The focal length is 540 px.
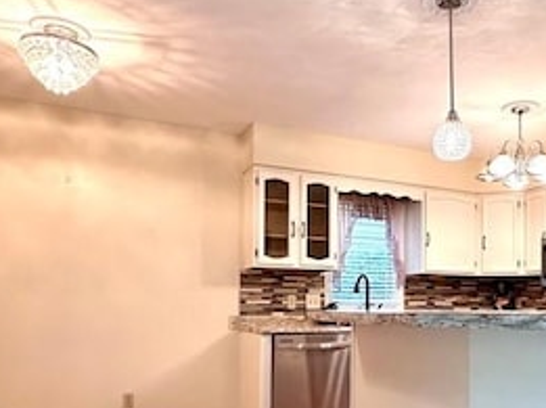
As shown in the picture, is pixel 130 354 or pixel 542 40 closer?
pixel 542 40

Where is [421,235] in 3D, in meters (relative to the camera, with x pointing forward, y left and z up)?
(4.60, -1.33, -0.30)

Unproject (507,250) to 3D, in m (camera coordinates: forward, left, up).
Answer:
(4.61, -2.16, -0.43)

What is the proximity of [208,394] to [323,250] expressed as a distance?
57.1 inches

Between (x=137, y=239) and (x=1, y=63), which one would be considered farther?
(x=137, y=239)

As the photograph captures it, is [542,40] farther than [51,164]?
No

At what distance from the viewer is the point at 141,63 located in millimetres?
3451

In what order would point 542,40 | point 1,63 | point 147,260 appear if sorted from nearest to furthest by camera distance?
point 542,40, point 1,63, point 147,260

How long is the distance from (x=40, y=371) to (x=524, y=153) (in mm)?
3517

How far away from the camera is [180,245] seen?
4.38m

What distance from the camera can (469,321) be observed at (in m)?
1.40

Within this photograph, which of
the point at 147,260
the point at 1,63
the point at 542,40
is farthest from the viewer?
the point at 147,260

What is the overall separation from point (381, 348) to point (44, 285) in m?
2.74

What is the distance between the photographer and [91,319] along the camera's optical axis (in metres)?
4.10

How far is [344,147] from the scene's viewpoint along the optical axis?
14.8ft

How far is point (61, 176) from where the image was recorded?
166 inches

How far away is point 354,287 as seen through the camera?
451 centimetres

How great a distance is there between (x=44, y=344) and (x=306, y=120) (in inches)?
95.8

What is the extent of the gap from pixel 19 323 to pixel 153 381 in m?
0.96

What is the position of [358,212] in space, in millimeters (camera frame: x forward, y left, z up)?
(4625, -773, -101)

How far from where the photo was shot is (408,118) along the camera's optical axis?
3.98 metres

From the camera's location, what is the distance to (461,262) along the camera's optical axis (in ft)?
15.2

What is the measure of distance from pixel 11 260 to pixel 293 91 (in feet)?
7.30
